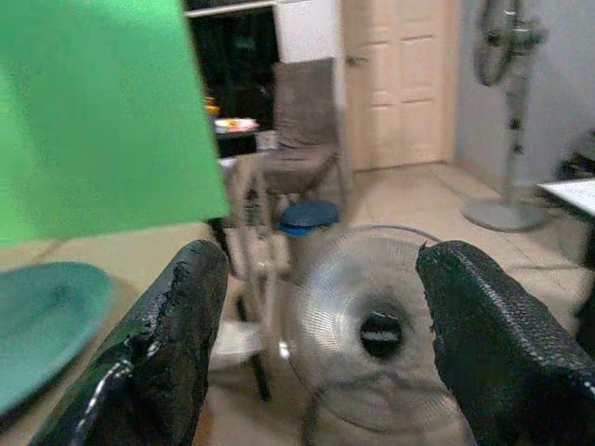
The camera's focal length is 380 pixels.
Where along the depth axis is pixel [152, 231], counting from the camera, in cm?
48.0 cm.

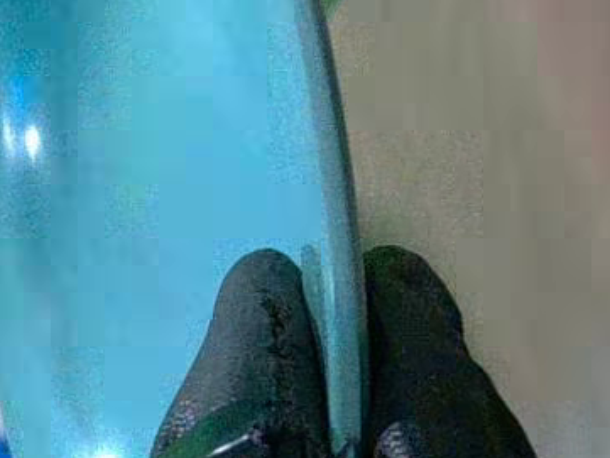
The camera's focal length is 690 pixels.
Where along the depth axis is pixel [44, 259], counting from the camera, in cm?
20.2 cm.

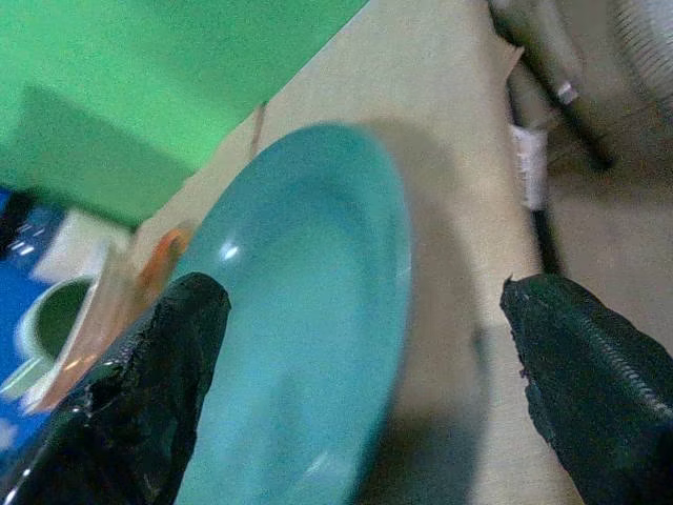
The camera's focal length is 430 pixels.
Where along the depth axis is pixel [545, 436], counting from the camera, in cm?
8.7 cm.

